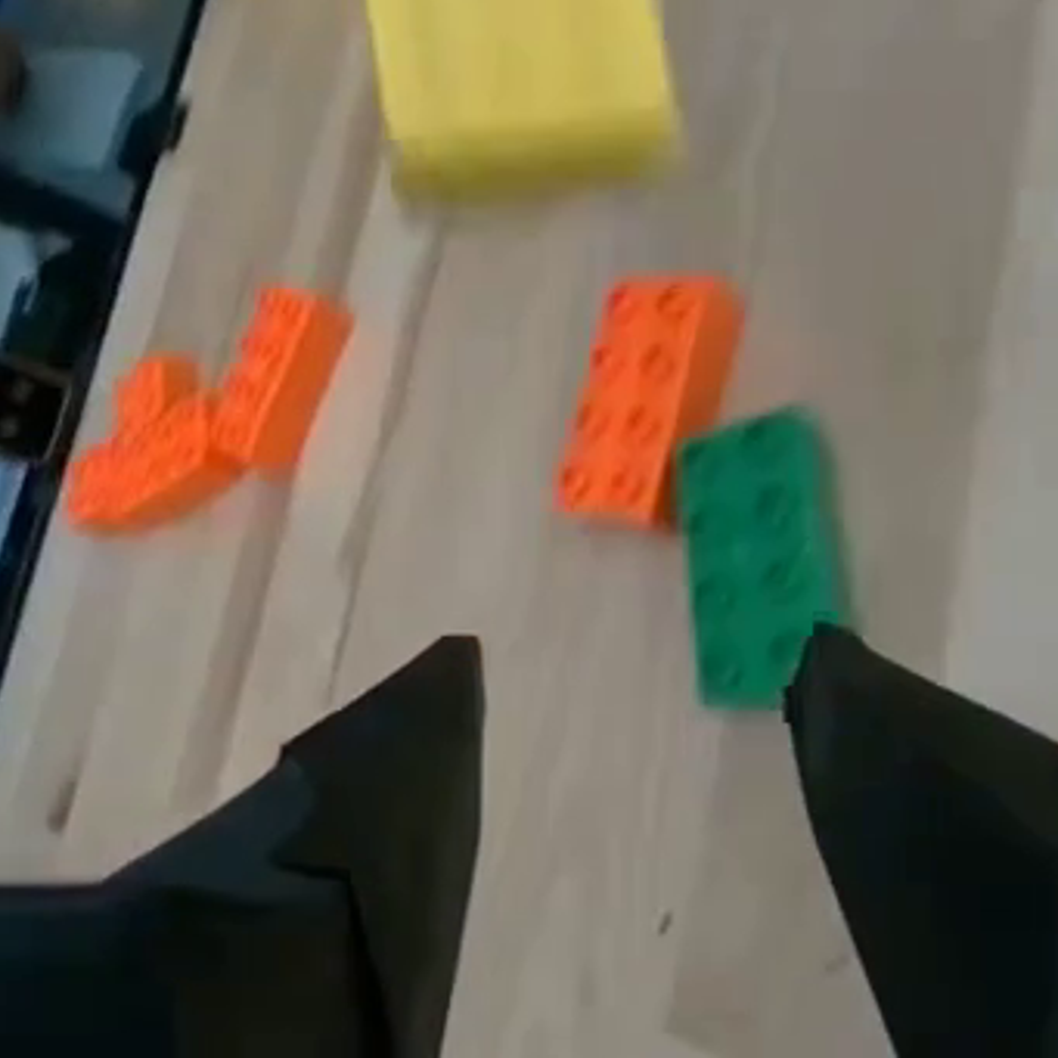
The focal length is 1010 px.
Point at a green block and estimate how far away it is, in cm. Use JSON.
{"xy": [758, 513], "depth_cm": 22.2}
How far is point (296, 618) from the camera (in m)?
0.344
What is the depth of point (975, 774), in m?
0.073
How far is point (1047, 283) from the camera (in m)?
0.216
